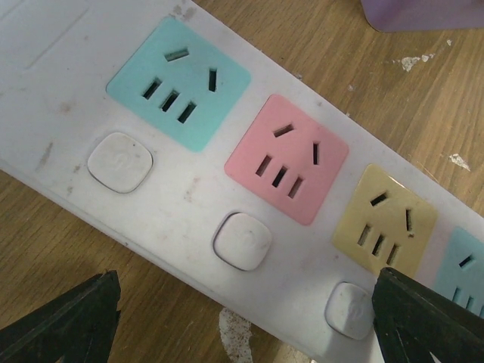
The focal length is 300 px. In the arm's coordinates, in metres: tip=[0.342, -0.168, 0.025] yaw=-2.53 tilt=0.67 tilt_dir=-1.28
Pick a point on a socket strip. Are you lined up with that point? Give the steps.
Socket strip: pixel (175, 205)
Where the gripper would land, going straight down: (243, 291)
Error right in the picture ≈ -0.022 m
Error up in the picture ≈ 0.026 m
Picture right, in the arm's axes = (cos(yaw), sin(yaw)) = (cos(-2.53), sin(-2.53)) = (-0.819, -0.574)
Picture up, in the arm's axes = (-sin(yaw), cos(yaw)) = (0.574, -0.819)
Move = error right * picture right + error up * picture up = -0.022 * (-0.819, -0.574) + 0.026 * (0.574, -0.819) = (0.033, -0.009) m
Target = tip + move = (0.342, -0.168) + (0.033, -0.009) = (0.375, -0.177) m
Length of the move = sqrt(0.033^2 + (-0.009)^2) = 0.034 m
Lined up (within 0.02 m)? 0.034 >= 0.02, so no
